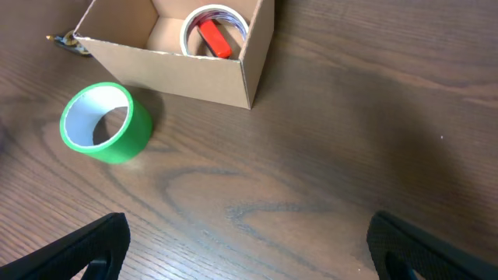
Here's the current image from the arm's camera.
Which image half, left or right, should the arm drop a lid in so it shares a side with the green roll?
left
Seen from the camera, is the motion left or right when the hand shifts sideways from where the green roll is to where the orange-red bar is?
right
